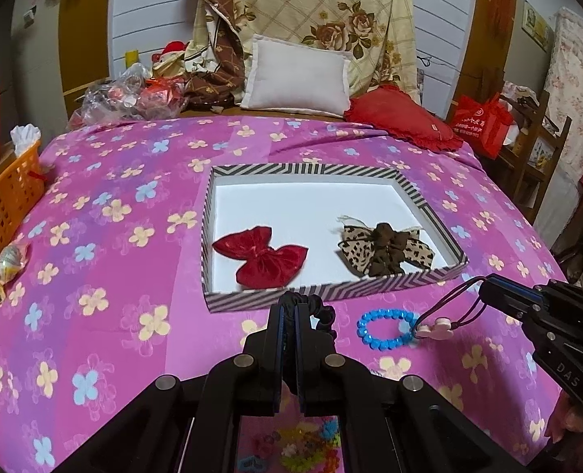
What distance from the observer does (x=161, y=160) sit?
17.05 inches

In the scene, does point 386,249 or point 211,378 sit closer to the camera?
point 211,378

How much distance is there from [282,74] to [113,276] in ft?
2.844

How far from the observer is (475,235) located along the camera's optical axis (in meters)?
0.378

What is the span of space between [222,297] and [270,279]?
52 mm

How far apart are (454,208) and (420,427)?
502 millimetres

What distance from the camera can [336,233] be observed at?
1.080 feet

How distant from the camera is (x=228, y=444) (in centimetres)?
4.3

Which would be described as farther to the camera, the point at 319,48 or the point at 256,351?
the point at 319,48

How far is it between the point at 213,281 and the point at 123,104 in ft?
2.747

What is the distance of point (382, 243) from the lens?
0.274 metres

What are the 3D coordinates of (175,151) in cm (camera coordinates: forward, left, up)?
(46.1, 24.0, 17.8)

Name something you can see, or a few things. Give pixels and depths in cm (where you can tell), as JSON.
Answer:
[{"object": "striped shallow box", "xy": [331, 289], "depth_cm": 23.3}, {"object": "pink charm", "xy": [433, 329]}, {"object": "red velvet bow", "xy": [261, 257], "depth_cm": 25.8}, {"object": "white pillow", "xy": [298, 77], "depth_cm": 79.2}, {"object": "red bag", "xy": [482, 124], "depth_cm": 85.9}, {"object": "orange basket", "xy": [4, 202]}]

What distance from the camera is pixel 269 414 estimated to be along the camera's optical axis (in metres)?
0.064

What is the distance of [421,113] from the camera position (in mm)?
701

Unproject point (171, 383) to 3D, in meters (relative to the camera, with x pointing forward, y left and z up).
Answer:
(0.062, 0.037, -0.045)

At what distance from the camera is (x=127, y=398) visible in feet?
0.496

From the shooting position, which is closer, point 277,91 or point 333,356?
point 333,356
